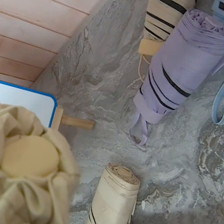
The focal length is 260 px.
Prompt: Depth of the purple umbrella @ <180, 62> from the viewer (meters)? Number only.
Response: 0.397

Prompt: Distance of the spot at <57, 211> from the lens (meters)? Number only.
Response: 0.077

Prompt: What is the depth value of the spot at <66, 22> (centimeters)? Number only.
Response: 65.3

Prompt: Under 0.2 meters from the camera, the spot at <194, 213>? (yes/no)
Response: no

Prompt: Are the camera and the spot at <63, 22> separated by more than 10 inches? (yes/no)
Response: yes

